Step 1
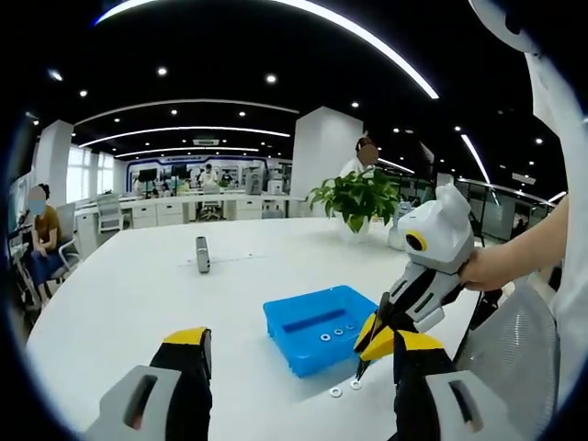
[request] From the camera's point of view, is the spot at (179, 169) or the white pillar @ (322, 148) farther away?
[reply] the spot at (179, 169)
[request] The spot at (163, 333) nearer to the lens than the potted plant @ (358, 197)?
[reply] yes
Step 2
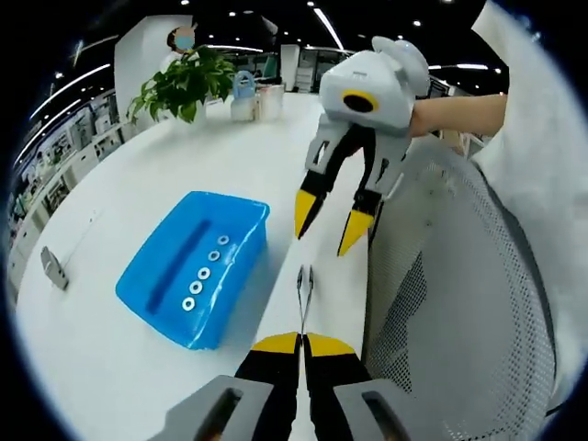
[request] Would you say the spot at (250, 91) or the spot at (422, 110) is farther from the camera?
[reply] the spot at (250, 91)
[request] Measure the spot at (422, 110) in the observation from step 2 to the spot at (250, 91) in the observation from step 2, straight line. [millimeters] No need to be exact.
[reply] around 616 millimetres
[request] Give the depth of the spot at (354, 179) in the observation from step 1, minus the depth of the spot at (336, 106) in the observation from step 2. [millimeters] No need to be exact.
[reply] 641 millimetres
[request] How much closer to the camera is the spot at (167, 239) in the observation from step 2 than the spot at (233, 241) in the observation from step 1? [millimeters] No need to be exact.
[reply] 533 millimetres
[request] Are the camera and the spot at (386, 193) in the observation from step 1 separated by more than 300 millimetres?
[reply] yes
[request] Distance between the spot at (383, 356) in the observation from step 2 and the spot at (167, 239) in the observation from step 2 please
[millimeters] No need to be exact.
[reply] around 274 millimetres
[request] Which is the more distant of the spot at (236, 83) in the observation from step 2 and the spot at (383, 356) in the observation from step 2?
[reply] the spot at (236, 83) in the observation from step 2
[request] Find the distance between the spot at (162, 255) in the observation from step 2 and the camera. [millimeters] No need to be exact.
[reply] around 183 millimetres
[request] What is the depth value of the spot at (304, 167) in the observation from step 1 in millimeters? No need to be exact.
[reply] around 3296 millimetres
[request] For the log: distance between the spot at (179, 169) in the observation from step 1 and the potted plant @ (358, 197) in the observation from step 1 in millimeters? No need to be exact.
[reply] around 5385 millimetres
